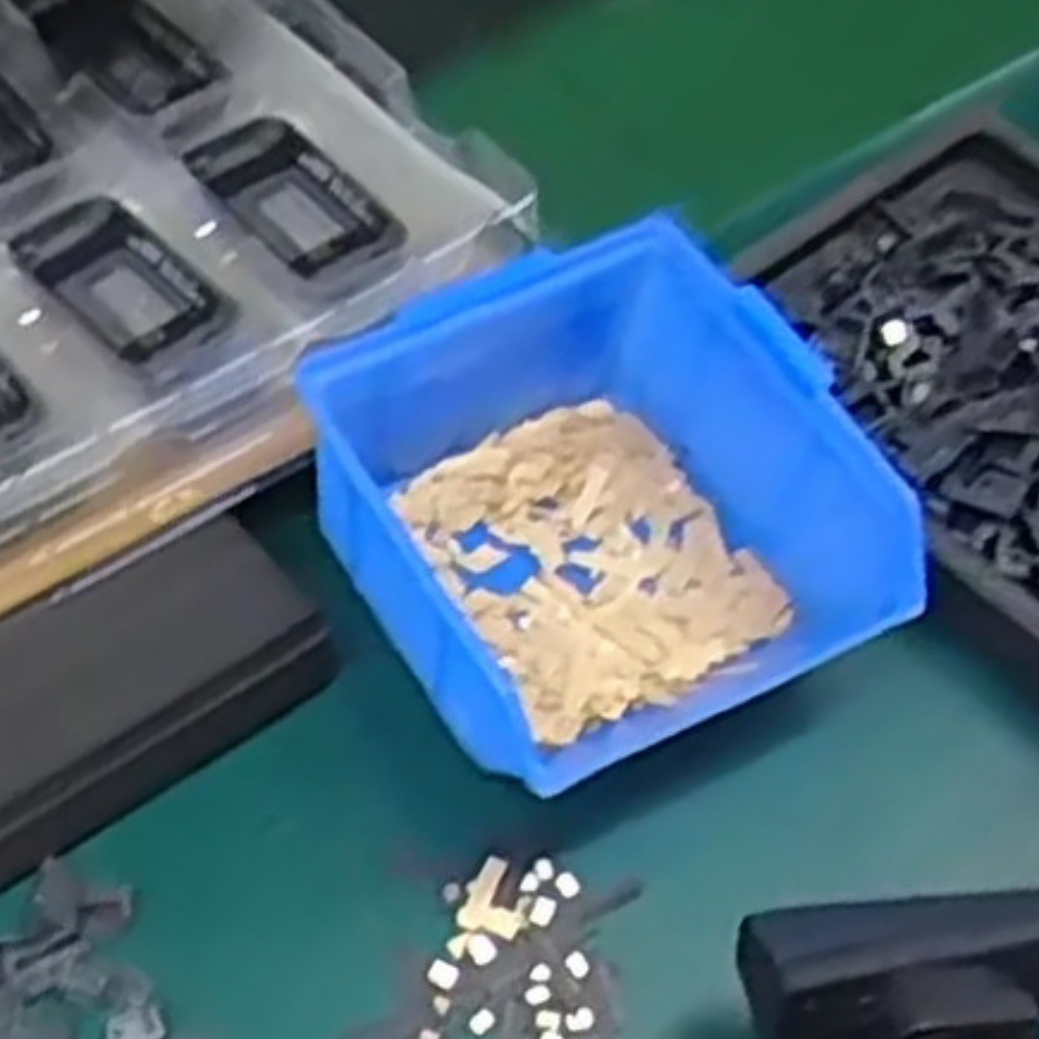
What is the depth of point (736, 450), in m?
0.41
